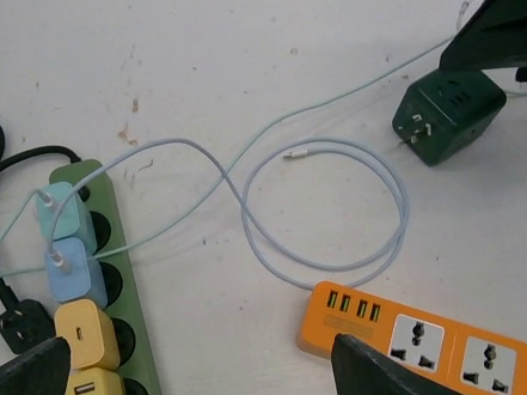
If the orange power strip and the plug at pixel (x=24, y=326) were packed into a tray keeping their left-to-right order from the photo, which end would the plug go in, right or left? Left
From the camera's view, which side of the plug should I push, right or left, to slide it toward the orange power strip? Left
